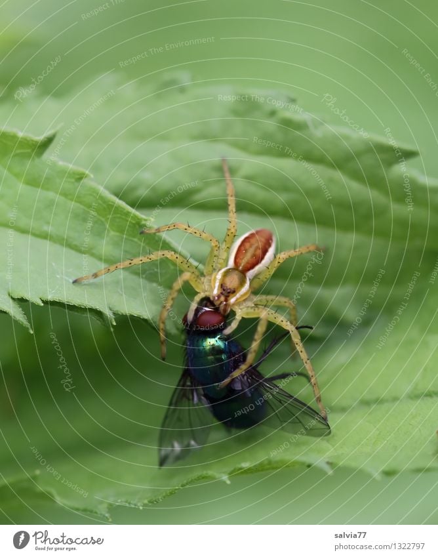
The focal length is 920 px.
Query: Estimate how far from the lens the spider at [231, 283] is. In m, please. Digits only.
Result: 0.063
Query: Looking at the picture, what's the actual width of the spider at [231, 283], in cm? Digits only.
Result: 1.1
